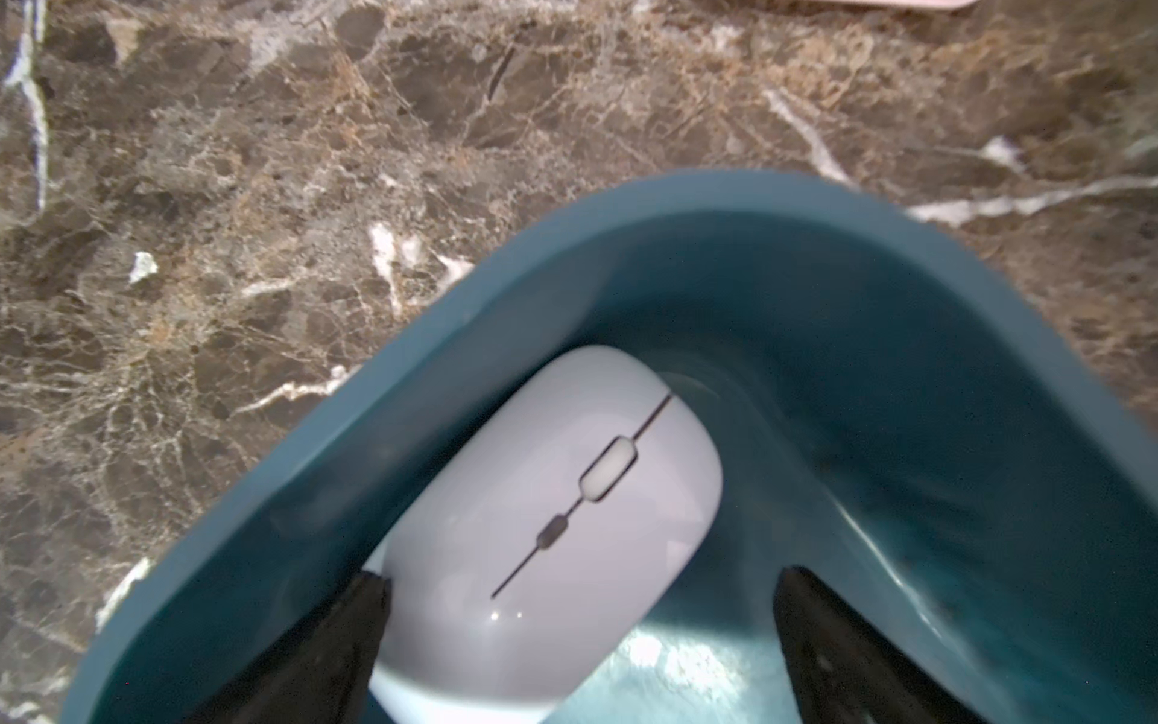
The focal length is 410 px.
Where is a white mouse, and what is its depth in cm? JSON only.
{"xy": [556, 526], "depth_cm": 9.4}
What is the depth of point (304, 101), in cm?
13.3
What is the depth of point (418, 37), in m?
0.129
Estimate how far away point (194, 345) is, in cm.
13.5
